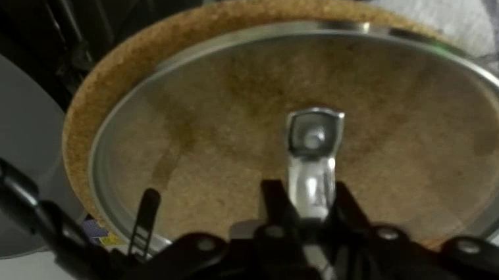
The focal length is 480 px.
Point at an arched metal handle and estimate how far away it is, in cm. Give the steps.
Position in the image: (315, 138)
Opposite edges: (303, 220), (317, 107)
Span in pixels = √((317 - 303)² + (220 - 107)²) = 114 px
True span ≈ 3.6 cm
Depth = focal length · true span / span in pixels = 480 · 3.6 / 114 = 15.2 cm
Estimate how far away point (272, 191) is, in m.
0.158
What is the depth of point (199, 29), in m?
0.147
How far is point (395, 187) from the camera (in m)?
0.199
